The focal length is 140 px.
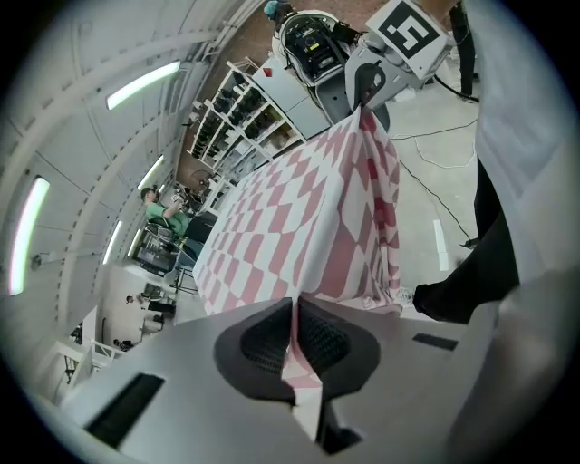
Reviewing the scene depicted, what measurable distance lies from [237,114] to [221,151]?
1258mm

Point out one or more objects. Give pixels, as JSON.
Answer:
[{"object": "cloth", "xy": [298, 209]}]

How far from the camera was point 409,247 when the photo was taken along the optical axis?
69.4 centimetres

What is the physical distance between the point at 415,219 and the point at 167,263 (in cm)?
889.1

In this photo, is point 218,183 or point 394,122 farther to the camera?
point 218,183

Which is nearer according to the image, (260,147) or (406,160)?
(406,160)

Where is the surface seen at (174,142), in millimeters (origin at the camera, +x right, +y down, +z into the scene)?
(-4016, -3067, 3405)

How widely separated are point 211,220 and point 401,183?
2.38m

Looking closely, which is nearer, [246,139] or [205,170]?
[246,139]

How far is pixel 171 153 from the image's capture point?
377.3cm

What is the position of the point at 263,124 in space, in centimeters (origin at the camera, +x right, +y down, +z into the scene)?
(-51.8, -207.8, 225.2)

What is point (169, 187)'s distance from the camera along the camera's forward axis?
15.054 feet

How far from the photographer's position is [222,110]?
2.00 metres

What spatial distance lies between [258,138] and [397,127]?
253.3 cm

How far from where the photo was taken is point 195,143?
9.421 feet

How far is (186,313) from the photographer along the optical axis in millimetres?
2610

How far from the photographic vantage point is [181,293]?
3.49 m

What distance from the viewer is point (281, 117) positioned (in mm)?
2093
